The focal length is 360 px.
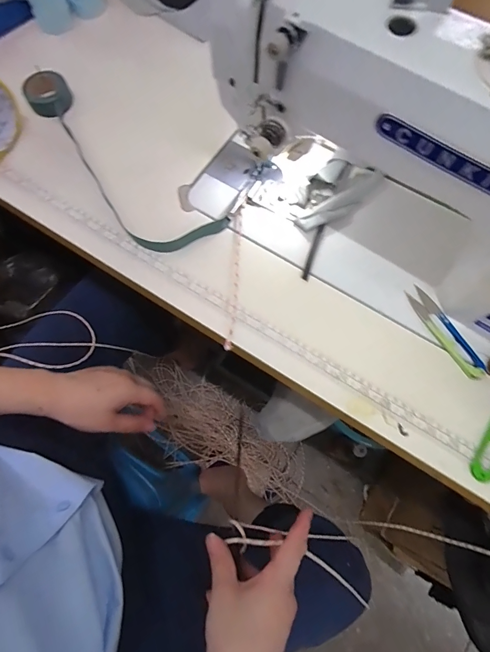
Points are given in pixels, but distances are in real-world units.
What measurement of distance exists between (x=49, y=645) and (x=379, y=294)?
1.414ft

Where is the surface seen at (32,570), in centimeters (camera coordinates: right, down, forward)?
(-16.0, 18.5, 27.2)

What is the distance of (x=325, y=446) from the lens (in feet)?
3.414

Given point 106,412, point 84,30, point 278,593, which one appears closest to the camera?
point 278,593

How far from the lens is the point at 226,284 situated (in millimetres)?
419

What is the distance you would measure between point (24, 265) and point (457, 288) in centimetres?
106.9

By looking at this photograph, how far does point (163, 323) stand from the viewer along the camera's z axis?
3.475 ft

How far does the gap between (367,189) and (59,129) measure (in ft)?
1.364

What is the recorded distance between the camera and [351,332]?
436 millimetres

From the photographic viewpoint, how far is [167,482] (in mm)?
729

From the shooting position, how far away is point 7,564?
250 millimetres

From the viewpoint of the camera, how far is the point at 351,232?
45.0cm

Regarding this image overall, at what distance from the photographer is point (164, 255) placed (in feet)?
1.425

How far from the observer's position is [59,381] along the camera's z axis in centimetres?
41.0

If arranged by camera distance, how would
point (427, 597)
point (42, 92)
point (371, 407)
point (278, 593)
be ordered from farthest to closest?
point (427, 597)
point (42, 92)
point (371, 407)
point (278, 593)

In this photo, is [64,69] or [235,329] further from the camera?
[64,69]

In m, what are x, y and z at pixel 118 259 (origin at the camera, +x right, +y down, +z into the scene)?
(-0.152, -0.080, 0.432)

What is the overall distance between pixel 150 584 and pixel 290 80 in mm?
597

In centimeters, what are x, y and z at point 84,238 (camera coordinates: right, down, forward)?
(-19.5, -10.6, 43.9)

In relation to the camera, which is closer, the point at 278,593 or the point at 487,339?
the point at 278,593

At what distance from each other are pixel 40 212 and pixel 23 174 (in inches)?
2.42

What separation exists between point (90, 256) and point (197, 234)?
131mm

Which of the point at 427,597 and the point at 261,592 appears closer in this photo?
the point at 261,592
